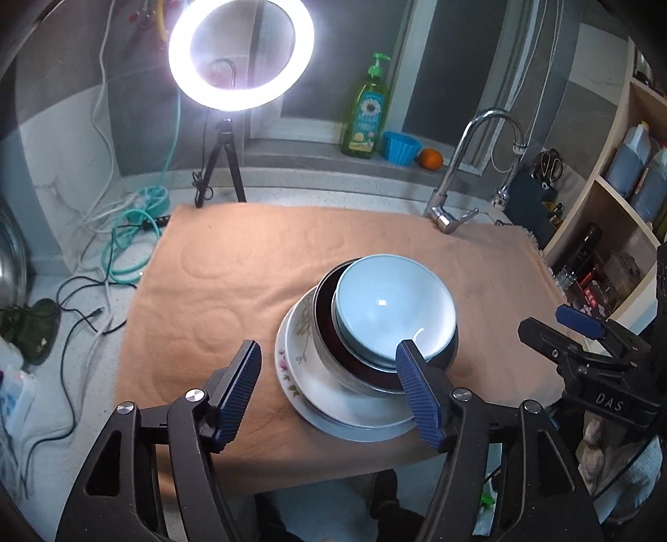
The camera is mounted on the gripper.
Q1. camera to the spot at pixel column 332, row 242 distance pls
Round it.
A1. approx. 43 centimetres

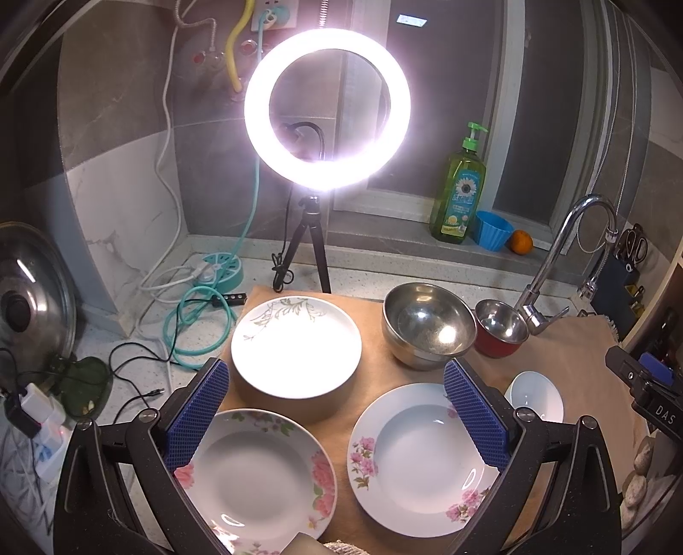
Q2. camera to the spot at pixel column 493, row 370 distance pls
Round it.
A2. approx. 35 centimetres

